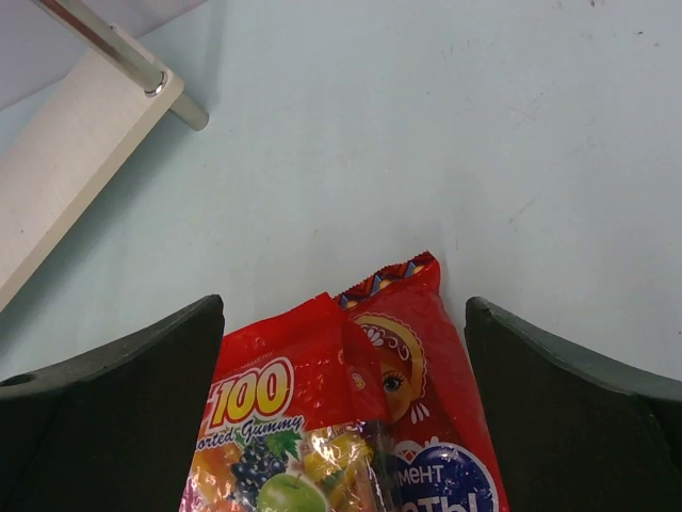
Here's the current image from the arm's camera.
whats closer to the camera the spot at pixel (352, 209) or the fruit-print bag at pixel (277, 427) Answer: the fruit-print bag at pixel (277, 427)
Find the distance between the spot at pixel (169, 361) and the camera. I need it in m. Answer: 0.105 meters
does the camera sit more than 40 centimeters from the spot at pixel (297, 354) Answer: nope
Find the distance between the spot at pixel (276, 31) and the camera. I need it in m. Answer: 0.462 meters
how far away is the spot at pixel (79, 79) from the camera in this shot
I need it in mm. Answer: 499 millimeters
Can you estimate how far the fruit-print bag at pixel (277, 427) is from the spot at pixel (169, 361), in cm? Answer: 11.1 centimeters
